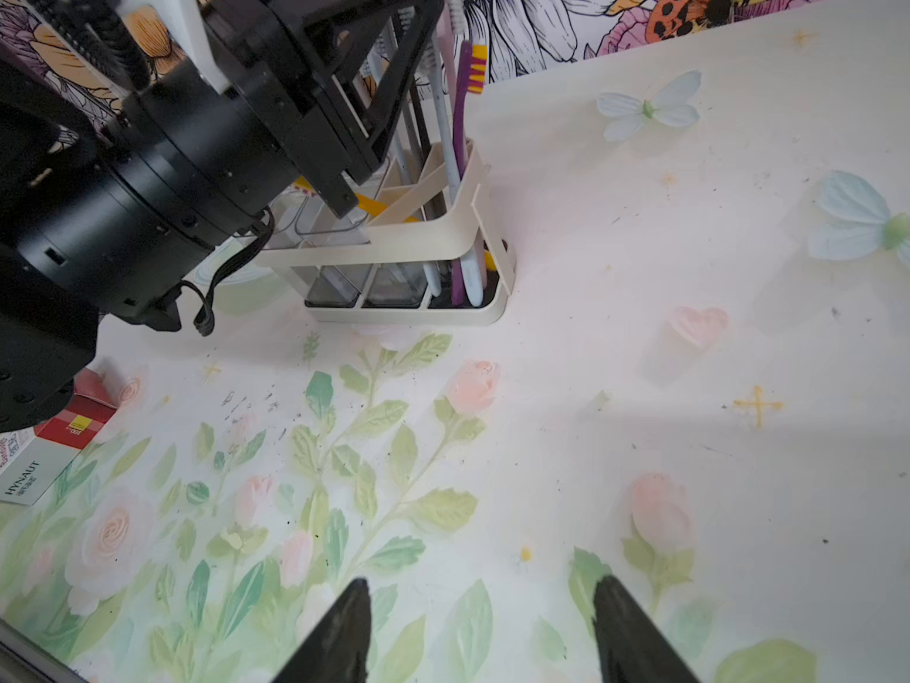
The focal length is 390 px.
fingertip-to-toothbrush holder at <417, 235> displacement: Left 5 cm, up 4 cm, forward 22 cm.
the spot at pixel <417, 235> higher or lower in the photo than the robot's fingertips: Higher.
